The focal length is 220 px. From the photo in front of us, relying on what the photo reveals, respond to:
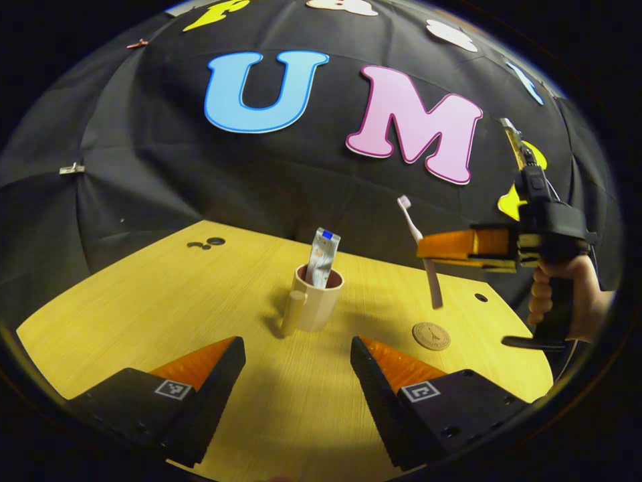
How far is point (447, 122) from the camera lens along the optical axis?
1.278 feet

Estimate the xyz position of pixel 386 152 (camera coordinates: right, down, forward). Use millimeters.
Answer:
(162, -241, 458)

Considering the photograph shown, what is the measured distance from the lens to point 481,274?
62.0 centimetres

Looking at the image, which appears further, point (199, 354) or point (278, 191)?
point (278, 191)

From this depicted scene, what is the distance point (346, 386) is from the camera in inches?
8.78

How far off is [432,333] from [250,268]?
0.427m

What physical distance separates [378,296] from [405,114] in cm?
49.1

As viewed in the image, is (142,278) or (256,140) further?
(256,140)

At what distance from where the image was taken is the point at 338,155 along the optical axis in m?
0.479

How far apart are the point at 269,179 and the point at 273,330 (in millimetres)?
417

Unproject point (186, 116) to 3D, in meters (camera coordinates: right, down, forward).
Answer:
(-0.368, -0.410, 0.417)

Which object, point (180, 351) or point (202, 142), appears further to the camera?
point (202, 142)

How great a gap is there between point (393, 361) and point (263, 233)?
58.5cm

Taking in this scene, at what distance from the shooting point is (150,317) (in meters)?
0.233

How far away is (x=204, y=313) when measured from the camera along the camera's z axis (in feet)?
0.951

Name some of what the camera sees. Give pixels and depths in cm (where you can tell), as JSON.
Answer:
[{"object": "round coaster", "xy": [431, 336], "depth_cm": 35.1}, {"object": "beige cup", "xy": [316, 300], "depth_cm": 28.5}, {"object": "white toothbrush", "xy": [429, 270]}, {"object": "toothpaste tube", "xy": [322, 257], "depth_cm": 30.9}, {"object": "wooden table", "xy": [154, 314], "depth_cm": 24.3}]

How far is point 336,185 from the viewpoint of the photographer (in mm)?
525

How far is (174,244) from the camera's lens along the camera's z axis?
0.463 meters
